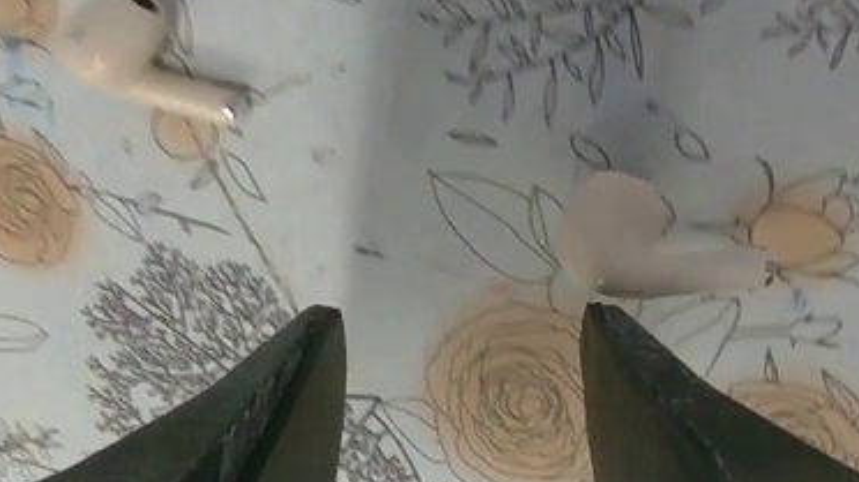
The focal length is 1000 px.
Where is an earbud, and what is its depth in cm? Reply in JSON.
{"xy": [107, 47], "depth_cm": 16.0}
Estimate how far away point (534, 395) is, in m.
0.173
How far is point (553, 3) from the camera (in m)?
0.150
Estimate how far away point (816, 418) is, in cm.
16.0
